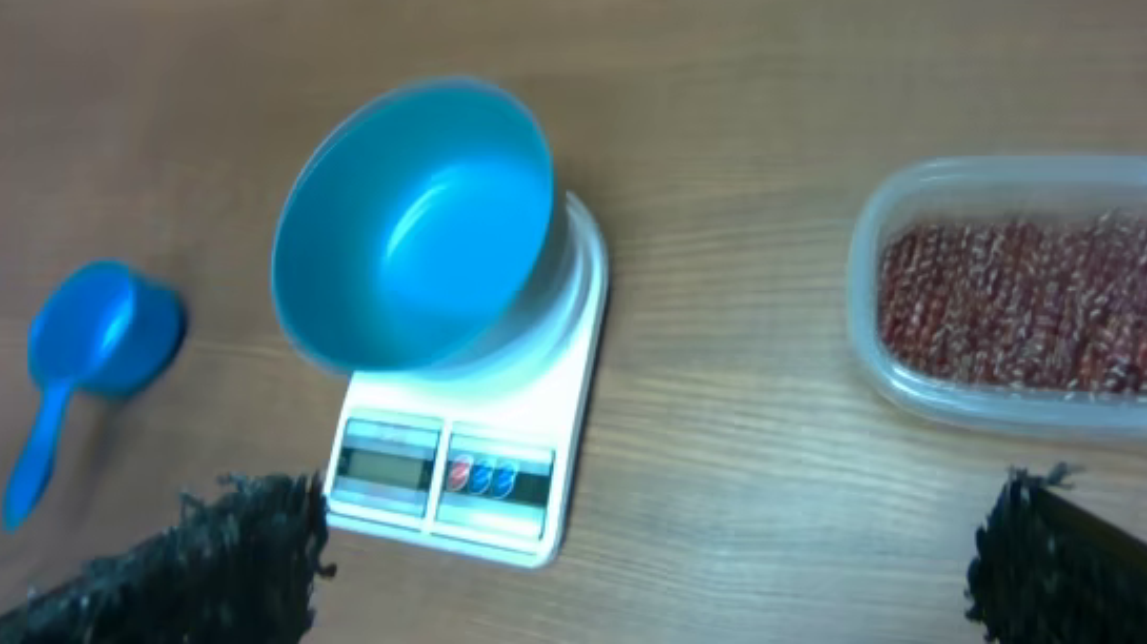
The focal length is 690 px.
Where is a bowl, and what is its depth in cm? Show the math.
Location: (954, 188)
Edge pixels: (1063, 156), (1063, 436)
Apparent size = 436 - 156 = 280 px
Real size ≈ 12.6 cm
Distance = focal length * real size / apparent size = 690 * 12.6 / 280 = 31.1 cm
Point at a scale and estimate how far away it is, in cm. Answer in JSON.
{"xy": [453, 451], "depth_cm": 38.9}
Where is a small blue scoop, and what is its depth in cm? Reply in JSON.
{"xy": [108, 327], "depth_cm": 48.4}
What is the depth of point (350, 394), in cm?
42.0
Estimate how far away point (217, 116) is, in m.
0.594
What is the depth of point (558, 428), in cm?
37.5
